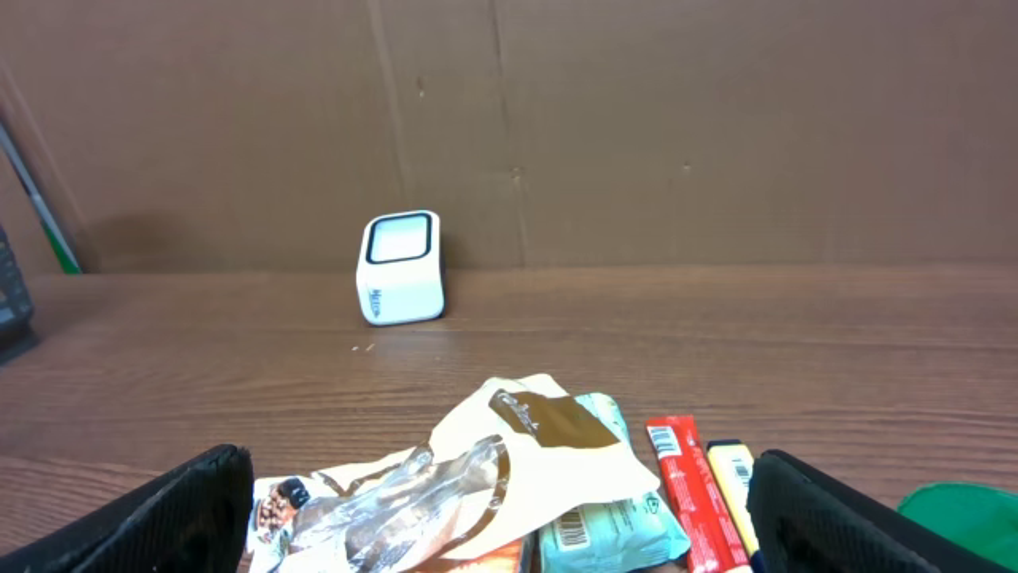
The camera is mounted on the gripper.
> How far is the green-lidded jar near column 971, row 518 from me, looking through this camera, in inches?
7.2
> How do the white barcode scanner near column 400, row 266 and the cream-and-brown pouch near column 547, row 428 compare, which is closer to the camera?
cream-and-brown pouch
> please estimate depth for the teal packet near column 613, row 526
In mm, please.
267
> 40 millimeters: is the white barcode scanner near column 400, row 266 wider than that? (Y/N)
Y
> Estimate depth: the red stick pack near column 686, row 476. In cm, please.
31.2
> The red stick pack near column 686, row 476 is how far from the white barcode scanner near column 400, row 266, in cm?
35.1
